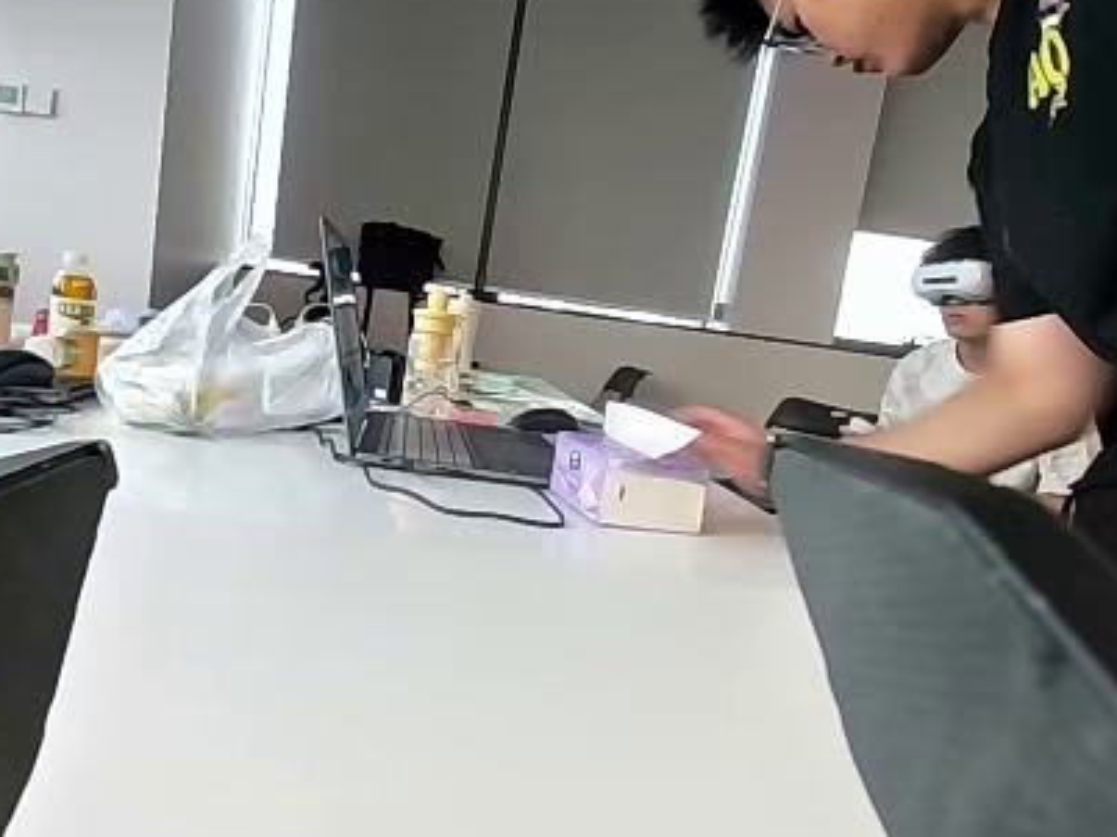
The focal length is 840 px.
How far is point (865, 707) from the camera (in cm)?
7.9
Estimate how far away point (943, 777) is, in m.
0.068
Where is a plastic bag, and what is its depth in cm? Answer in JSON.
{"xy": [204, 371], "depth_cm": 88.5}
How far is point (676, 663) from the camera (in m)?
0.451
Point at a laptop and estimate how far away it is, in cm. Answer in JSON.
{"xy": [393, 440], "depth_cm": 91.7}
